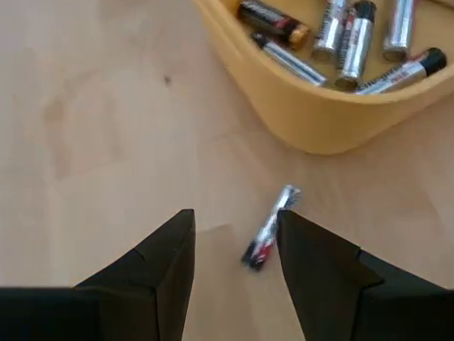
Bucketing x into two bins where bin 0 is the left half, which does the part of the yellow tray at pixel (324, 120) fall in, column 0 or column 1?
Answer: column 1
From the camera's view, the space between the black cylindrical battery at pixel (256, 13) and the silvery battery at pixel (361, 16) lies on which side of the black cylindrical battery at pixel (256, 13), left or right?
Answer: right
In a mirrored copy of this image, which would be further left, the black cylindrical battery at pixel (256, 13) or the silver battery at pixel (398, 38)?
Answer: the silver battery
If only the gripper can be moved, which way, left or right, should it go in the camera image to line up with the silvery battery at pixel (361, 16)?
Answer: right
